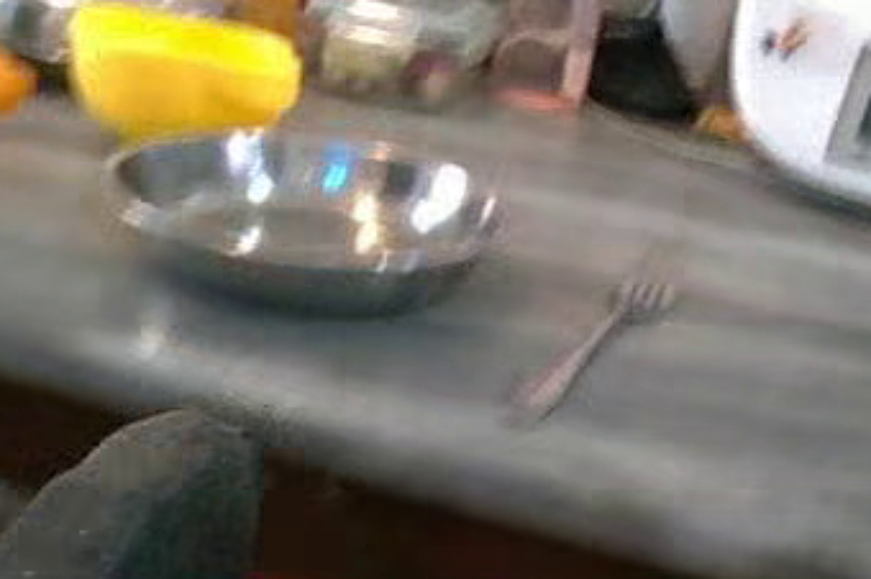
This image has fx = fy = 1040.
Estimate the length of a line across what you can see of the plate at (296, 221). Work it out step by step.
Actual size ≈ 13.6 cm
Edges: (114, 199), (485, 244)
Apparent size = √((485 - 114)² + (244 - 199)²) = 374 px
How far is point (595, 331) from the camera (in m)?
0.405
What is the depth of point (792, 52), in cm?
66.2
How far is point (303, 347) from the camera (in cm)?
35.7
